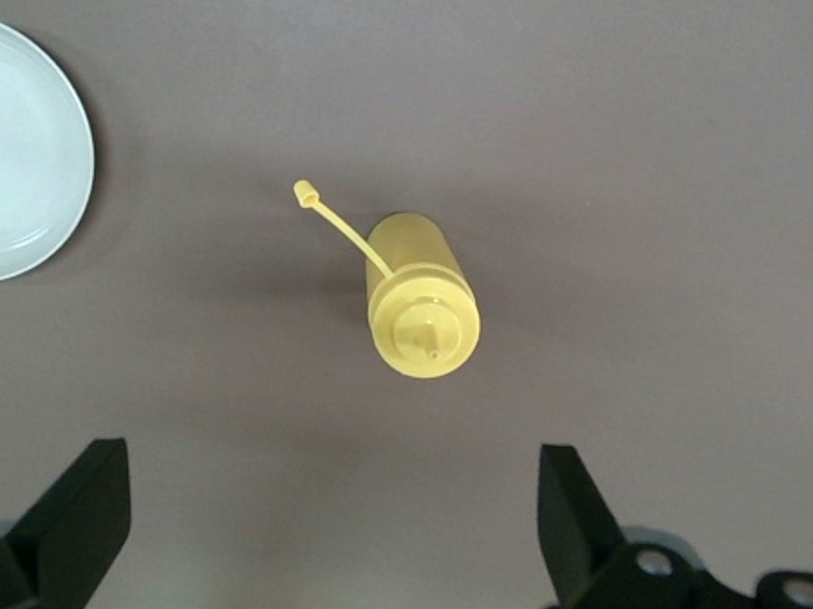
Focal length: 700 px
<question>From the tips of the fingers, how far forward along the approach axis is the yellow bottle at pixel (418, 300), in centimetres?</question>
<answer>22.5 cm.</answer>
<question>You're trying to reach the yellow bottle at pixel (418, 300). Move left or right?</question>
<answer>Right.</answer>
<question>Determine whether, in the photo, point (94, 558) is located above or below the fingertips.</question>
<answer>Below.</answer>
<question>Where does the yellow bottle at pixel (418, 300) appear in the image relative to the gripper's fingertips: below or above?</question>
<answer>Above.</answer>
